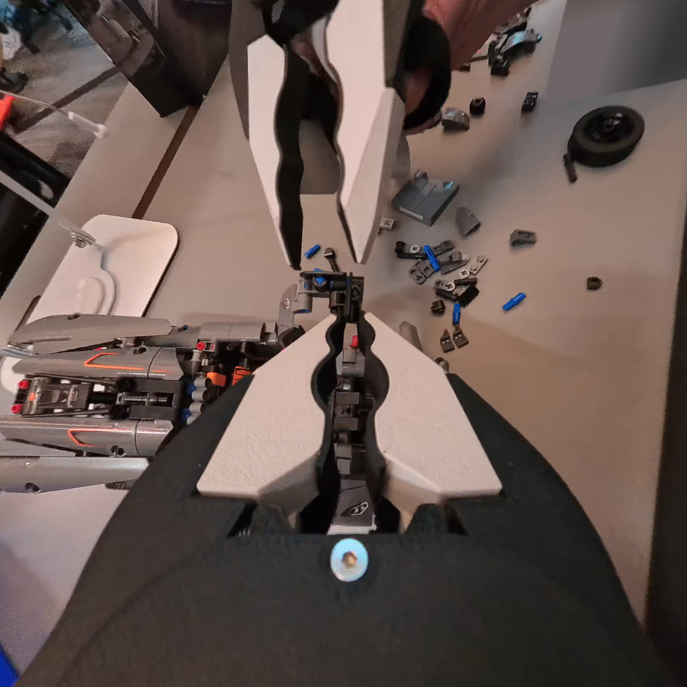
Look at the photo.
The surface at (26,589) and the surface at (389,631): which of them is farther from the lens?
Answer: the surface at (26,589)
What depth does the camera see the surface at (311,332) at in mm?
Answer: 116mm
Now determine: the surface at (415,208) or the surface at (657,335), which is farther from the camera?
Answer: the surface at (415,208)
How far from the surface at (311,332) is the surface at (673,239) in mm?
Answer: 251mm
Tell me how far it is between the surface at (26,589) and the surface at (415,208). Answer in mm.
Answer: 459mm
